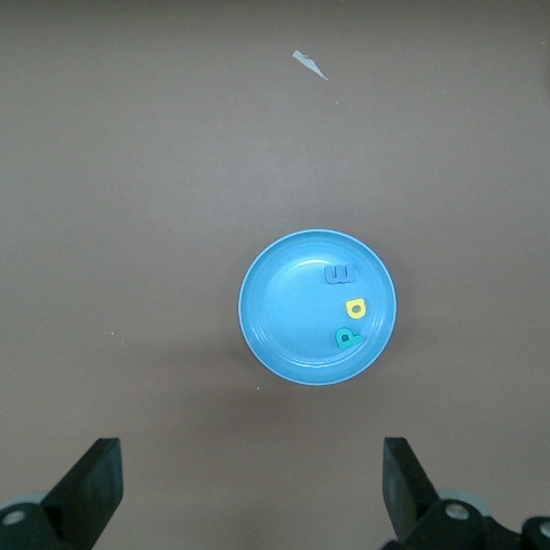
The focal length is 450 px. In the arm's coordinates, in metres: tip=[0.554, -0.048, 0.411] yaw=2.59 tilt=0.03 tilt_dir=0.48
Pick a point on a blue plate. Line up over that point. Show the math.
Blue plate: pixel (317, 295)
Where the gripper would land: (279, 292)
Gap right in the image: about 0.049 m
Gap up in the image: about -0.004 m
Image right, in the arm's axes = (cos(yaw), sin(yaw)) = (cos(2.59), sin(2.59)) = (-0.852, 0.524)
Image up, in the arm's axes = (-sin(yaw), cos(yaw)) = (-0.524, -0.852)
Move = gap right * image right + gap up * image up = 0.049 * (-0.852, 0.524) + (-0.004) * (-0.524, -0.852) = (-0.040, 0.029) m
Target = tip + move = (0.554, -0.048) + (-0.040, 0.029) = (0.514, -0.019) m
Distance to move = sqrt((-0.040)^2 + 0.029^2) = 0.049 m
Lined up before moving (within 0.02 m)? 0.049 >= 0.02, so no
